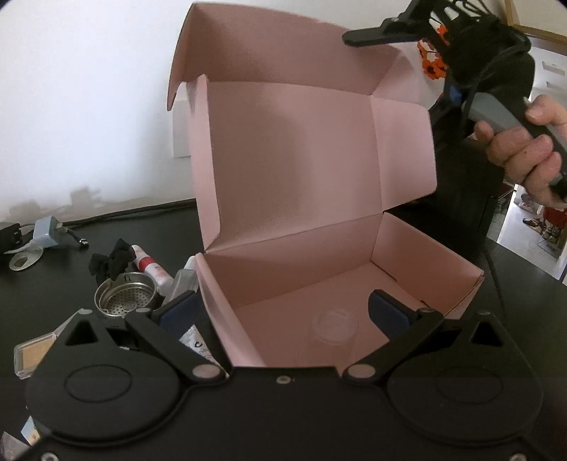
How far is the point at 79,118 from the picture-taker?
10.80 inches

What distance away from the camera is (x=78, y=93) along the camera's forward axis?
25.6 centimetres

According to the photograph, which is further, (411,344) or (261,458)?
(411,344)

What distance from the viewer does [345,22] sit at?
16.31 inches

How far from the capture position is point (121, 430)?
0.03m

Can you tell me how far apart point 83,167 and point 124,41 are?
0.653ft

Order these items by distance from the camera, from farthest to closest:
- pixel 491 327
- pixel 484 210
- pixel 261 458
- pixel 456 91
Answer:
1. pixel 484 210
2. pixel 456 91
3. pixel 491 327
4. pixel 261 458

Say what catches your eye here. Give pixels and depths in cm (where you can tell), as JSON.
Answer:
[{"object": "small compact", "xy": [33, 353]}, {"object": "pink cardboard box", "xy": [407, 255], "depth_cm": 22.7}, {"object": "metal strainer", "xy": [124, 301], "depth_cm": 17.3}, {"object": "charger plug", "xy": [48, 233]}, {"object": "black hair tie", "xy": [112, 264]}, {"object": "red-and-white tube", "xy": [150, 265], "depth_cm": 21.0}]

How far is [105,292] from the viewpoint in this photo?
17.6cm

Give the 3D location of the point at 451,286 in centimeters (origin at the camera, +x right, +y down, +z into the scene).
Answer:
(14.2, 4.7, 19.0)

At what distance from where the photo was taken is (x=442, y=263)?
0.20 metres

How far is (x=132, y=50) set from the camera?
0.27m

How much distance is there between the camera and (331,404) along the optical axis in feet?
0.16

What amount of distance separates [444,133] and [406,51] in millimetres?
501

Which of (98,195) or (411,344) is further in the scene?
(98,195)

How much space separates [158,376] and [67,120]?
1.324 ft

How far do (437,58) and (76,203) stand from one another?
2.597 feet

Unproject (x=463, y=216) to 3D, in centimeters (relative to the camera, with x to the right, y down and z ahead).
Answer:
(33.3, -2.8, 41.1)
